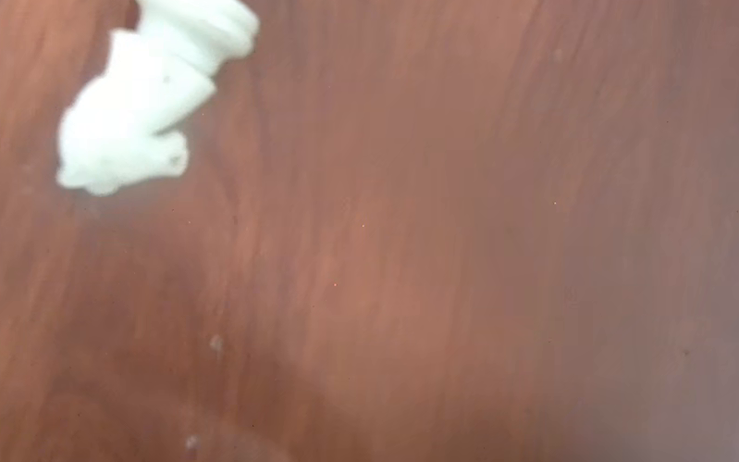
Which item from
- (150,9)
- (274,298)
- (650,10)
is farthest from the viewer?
(650,10)

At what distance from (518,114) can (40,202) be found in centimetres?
8.5

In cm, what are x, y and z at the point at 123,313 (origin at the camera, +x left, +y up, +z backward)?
(3.7, -1.1, -9.0)

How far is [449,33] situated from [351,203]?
35 millimetres

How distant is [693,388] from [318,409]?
0.089 meters

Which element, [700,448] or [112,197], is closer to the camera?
[112,197]

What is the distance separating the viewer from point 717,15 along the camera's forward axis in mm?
144

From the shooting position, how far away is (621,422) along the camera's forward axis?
0.137m

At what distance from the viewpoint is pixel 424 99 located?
111 mm

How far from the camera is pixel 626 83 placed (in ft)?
0.436

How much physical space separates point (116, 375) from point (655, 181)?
113 mm

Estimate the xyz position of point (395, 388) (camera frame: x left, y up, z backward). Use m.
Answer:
(-0.004, -0.026, -0.112)

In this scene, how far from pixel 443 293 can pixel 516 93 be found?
0.039 meters

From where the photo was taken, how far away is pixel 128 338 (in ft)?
0.297

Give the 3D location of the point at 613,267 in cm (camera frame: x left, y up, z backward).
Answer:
(-5.0, -0.7, -13.4)

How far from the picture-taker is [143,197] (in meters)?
0.090

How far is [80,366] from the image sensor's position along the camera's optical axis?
8.8cm

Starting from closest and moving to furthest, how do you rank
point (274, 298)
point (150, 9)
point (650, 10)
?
point (150, 9)
point (274, 298)
point (650, 10)

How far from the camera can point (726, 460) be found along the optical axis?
15.2cm

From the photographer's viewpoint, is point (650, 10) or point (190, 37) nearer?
point (190, 37)

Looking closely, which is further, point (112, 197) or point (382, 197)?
point (382, 197)

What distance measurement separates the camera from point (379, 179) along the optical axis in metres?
0.108

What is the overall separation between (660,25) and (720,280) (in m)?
0.055
